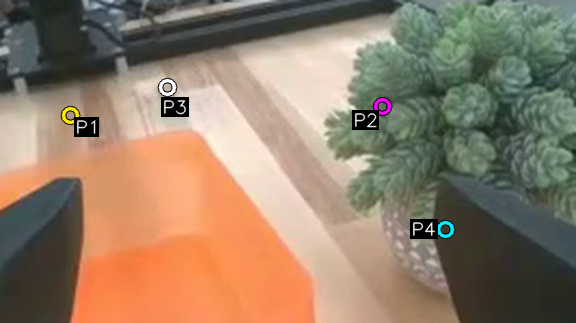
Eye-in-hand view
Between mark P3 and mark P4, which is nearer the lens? Pretty sure it's mark P4.
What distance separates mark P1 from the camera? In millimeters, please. Maybe 633 millimetres.
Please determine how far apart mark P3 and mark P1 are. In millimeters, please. That's roughly 99 millimetres.
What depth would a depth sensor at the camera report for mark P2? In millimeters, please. Estimated at 333 millimetres.
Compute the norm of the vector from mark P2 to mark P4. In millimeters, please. It comes to 228 millimetres.
